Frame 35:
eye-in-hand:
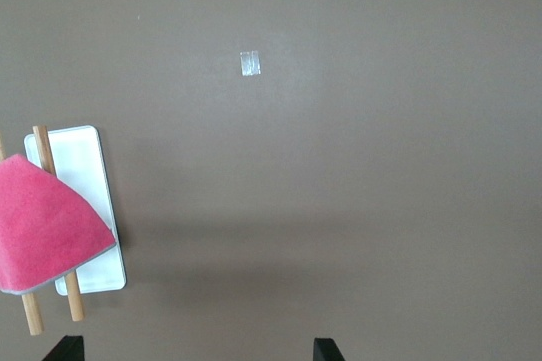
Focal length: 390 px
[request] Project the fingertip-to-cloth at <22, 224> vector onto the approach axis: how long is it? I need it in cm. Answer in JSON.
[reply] {"estimate_cm": 25.7}
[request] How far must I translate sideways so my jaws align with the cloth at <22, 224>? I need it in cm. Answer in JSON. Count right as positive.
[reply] {"right_cm": -21.1}
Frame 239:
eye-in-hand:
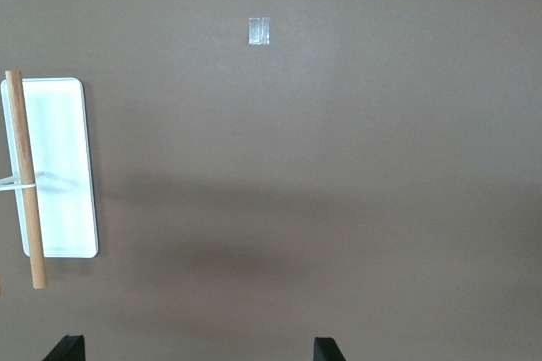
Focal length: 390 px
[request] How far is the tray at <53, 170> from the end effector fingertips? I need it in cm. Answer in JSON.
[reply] {"estimate_cm": 42.4}
